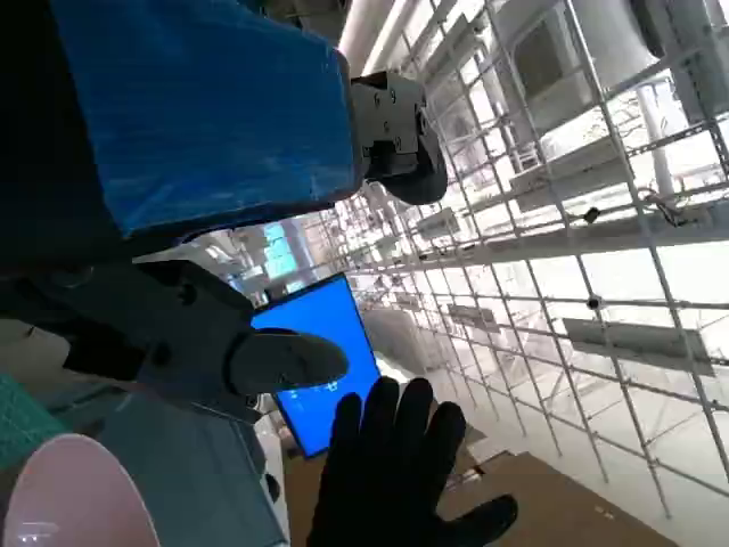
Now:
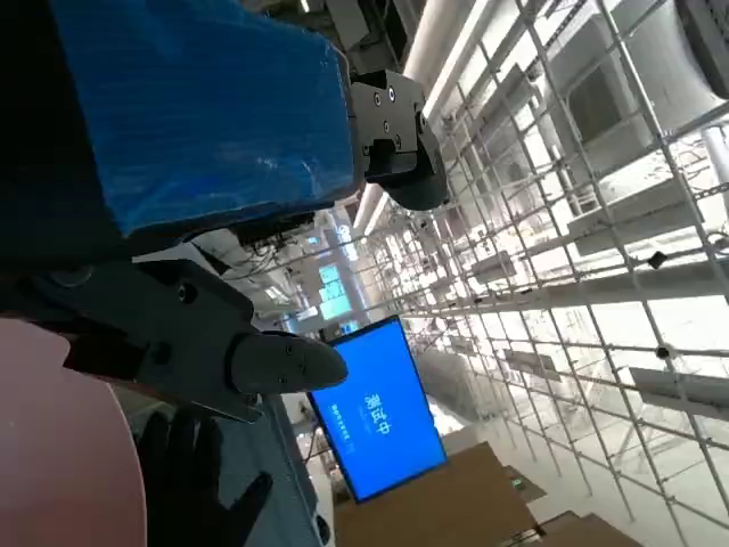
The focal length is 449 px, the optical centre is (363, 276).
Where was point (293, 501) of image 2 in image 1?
[240, 465]
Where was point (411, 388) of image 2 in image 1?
[359, 345]
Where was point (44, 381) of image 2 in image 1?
out of view
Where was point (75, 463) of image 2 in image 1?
out of view
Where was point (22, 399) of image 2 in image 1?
out of view
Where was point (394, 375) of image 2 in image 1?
[341, 333]
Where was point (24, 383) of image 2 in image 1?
out of view
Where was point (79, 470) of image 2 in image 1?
out of view
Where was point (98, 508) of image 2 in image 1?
out of view
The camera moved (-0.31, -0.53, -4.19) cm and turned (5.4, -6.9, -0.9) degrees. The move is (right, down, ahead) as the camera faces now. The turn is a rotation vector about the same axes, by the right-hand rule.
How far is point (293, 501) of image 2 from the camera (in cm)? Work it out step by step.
In image 1: (240, 465)
Lens distortion: small
With the camera's turn undone = (240, 465) rotated by (-5.4, 6.9, 0.9) degrees = (289, 510)
Shift in y = 510 - 501 = 9 px, too small to triangulate
Estimated depth ~ 108.8 cm
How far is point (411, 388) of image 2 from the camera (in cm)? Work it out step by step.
In image 1: (359, 345)
Lens distortion: small
With the camera's turn undone = (359, 345) rotated by (-5.4, 6.9, 0.9) degrees = (412, 390)
Shift in y = 390 - 388 = 2 px, too small to triangulate
Estimated depth ~ 157.8 cm
